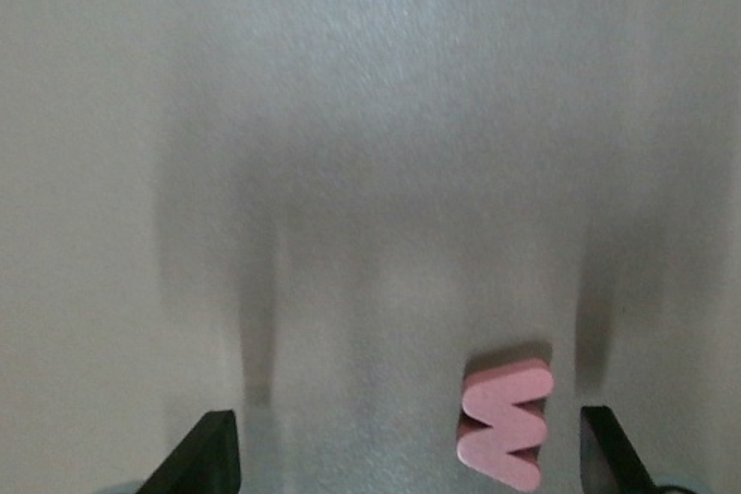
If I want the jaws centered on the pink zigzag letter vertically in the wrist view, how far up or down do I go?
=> Approximately 0.8 centimetres down.
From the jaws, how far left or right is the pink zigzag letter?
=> 2.4 centimetres to the right, approximately.
